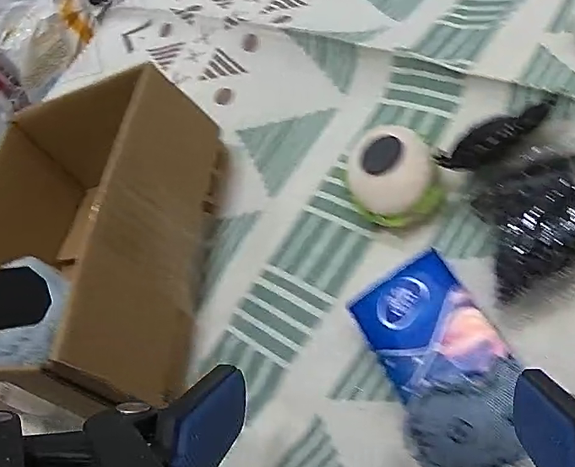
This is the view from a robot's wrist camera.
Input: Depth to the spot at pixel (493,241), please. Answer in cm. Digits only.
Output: 30
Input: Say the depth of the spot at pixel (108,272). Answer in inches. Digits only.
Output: 12
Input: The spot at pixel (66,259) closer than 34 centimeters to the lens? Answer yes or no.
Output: No
